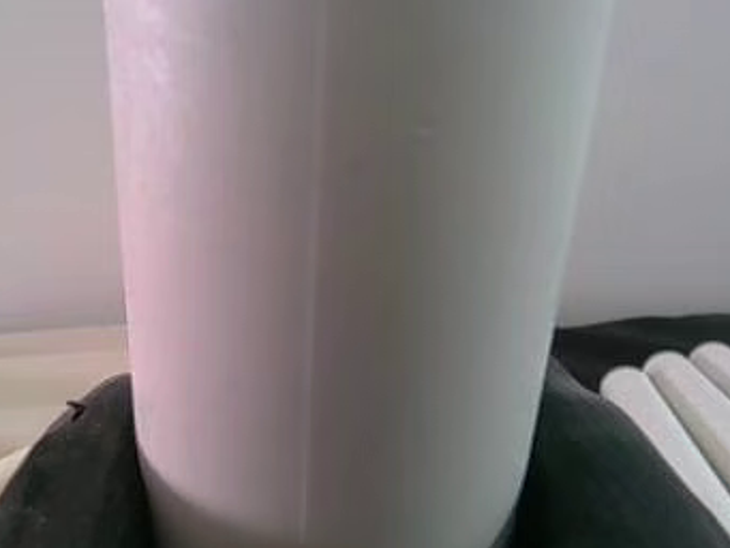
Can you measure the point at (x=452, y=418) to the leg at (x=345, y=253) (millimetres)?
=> 14 millimeters.
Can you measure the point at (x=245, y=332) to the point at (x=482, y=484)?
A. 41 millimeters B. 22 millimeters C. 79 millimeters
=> B. 22 millimeters
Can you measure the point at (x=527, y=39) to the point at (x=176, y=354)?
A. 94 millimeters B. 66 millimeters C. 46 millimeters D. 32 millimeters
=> D. 32 millimeters
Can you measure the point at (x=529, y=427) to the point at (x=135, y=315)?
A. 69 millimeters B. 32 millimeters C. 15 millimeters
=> B. 32 millimeters
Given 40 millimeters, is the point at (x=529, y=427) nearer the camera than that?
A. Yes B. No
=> B. No
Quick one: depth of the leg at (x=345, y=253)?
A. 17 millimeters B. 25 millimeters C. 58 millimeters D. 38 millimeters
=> C. 58 millimeters
